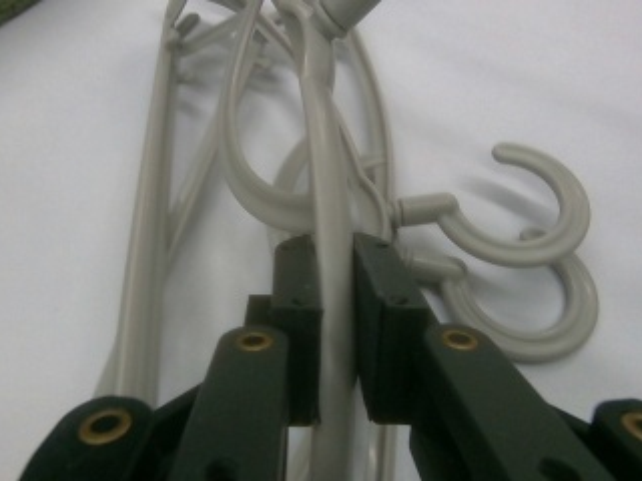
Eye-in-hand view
Of pixel [446, 41] and pixel [109, 261], the one farther from the camera is pixel [446, 41].
Measured from the camera, pixel [85, 163] is 239mm away.
Pixel [392, 39] appears at a camera distance of 290mm.
In camera coordinates, pixel [494, 347] has a depth of 71mm.
A straight line from pixel [85, 163] to pixel [392, 39] would be 207mm long.
Looking at pixel [15, 25] and pixel [492, 377], the camera sits closer to pixel [492, 377].
